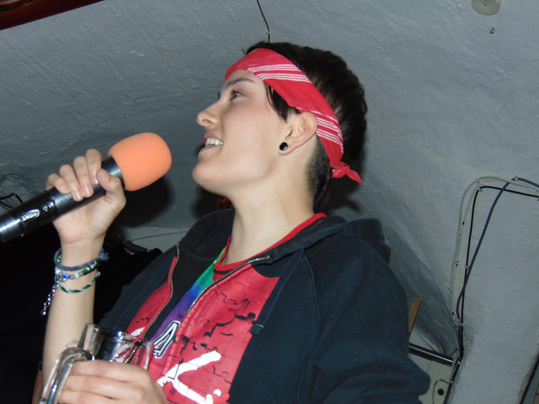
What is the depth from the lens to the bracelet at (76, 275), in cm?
118.0
